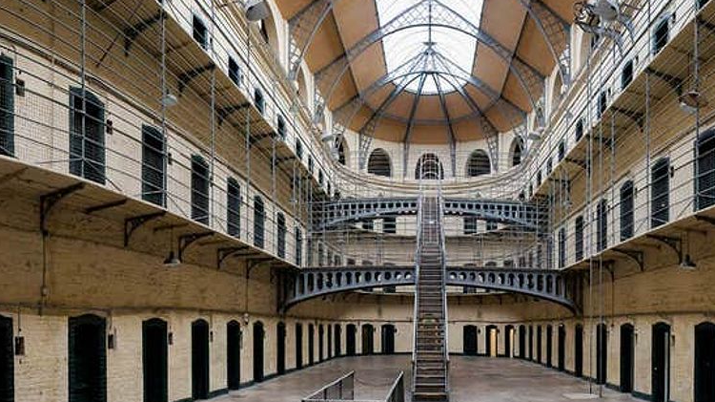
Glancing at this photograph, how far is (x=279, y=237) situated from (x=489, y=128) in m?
18.2

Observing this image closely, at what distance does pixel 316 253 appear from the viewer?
28974 mm

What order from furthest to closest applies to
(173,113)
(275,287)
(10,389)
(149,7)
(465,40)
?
(465,40), (275,287), (173,113), (149,7), (10,389)

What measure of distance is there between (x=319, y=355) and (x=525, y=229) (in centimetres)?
1155

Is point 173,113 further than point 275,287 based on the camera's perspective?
No

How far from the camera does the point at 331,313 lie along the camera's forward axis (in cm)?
3070

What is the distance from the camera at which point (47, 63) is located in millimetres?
9970

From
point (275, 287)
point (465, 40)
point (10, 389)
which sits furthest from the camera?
point (465, 40)

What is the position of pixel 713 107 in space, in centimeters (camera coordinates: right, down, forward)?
(700, -184, 1202)

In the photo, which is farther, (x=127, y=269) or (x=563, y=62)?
(x=563, y=62)

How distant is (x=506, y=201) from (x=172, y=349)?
17.7 metres

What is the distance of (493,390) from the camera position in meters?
17.2

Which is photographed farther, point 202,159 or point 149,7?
point 202,159

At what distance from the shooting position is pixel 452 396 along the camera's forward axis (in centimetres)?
1573

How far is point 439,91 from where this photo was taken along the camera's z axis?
35.7 meters

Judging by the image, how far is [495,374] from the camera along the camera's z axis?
72.4 feet

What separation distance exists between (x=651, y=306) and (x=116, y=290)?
11800 millimetres

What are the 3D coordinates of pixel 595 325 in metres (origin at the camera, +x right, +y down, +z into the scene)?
(7.38, 3.84, 19.10)

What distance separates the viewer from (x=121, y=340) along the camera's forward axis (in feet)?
39.1

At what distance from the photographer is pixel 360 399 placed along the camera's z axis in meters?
15.0

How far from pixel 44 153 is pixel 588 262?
14.1m

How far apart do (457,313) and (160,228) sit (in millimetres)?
23031

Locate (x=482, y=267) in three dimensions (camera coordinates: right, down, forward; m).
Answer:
(4.11, 2.18, 20.49)
